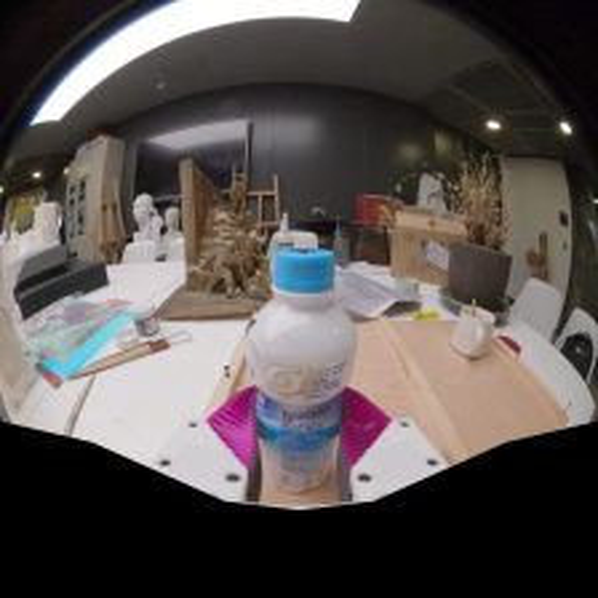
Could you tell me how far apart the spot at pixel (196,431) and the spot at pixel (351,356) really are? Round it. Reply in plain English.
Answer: ~3 inches
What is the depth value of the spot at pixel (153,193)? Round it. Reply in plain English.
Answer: Close to 84 inches.
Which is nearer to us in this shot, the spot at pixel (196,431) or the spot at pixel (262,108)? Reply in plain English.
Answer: The spot at pixel (196,431) is nearer.
